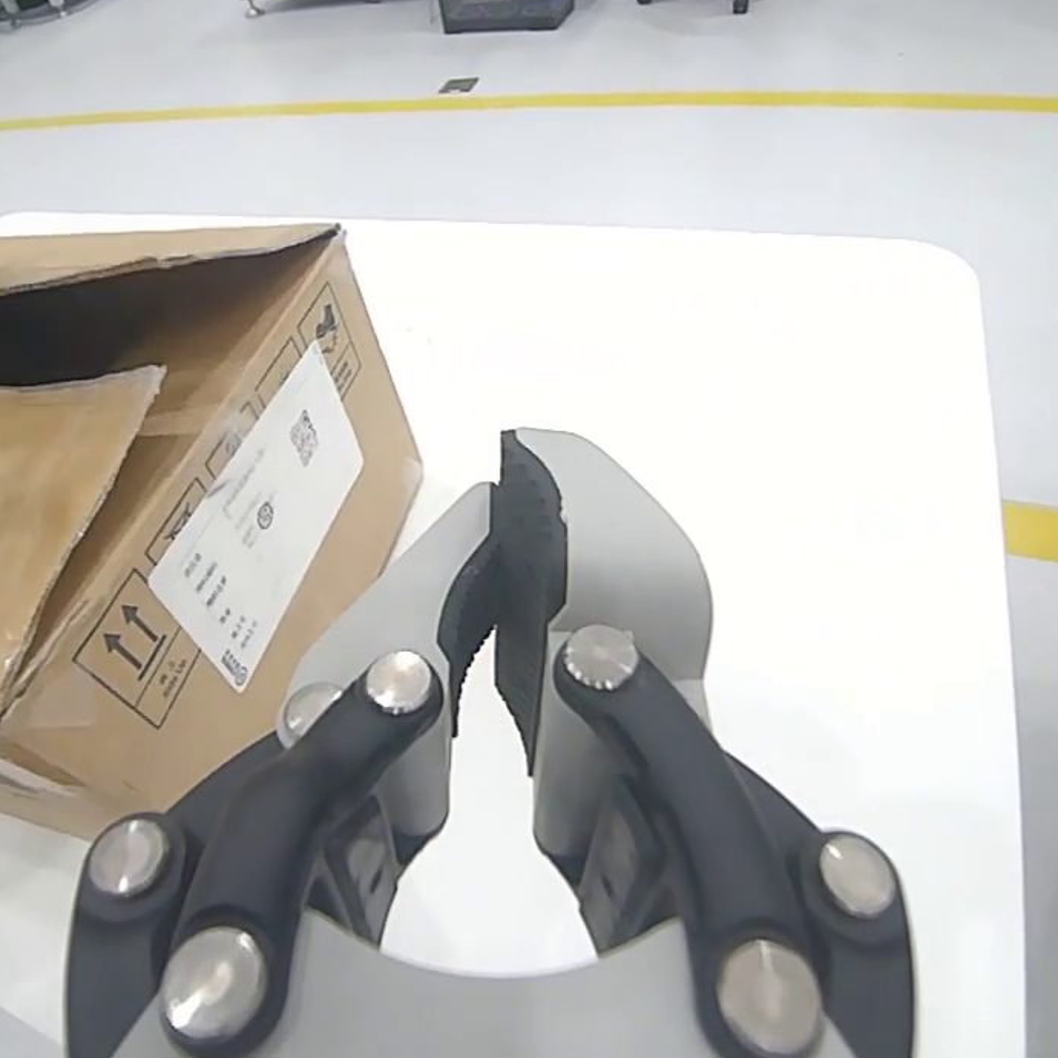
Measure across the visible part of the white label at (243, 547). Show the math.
True size ~ 12.1 cm
Edges: (194, 639), (333, 382)
Apparent size = sqrt((333 - 194)**2 + (639 - 382)**2) = 292 px
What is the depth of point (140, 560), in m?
0.232
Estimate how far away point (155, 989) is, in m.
0.061
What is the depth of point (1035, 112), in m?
1.724
